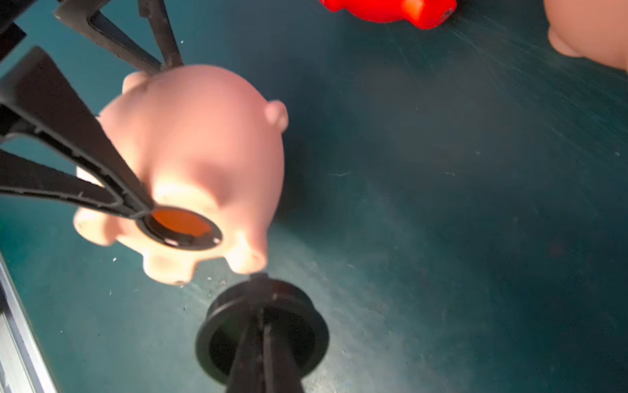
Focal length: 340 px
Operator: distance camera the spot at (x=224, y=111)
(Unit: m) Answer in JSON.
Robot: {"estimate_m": 0.161}
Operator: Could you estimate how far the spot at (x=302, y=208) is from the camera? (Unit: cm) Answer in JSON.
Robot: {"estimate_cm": 22.8}
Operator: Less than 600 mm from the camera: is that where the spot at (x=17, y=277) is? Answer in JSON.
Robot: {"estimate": true}
